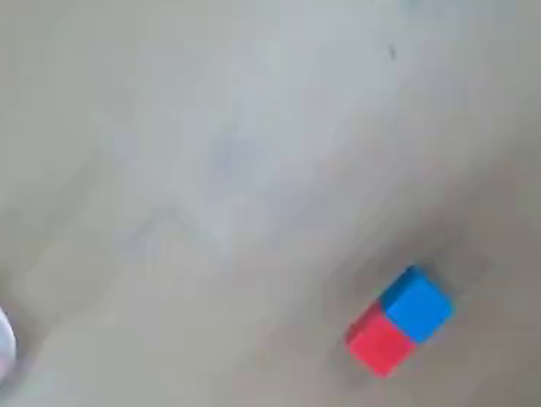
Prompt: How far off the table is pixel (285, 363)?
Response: 0.0cm

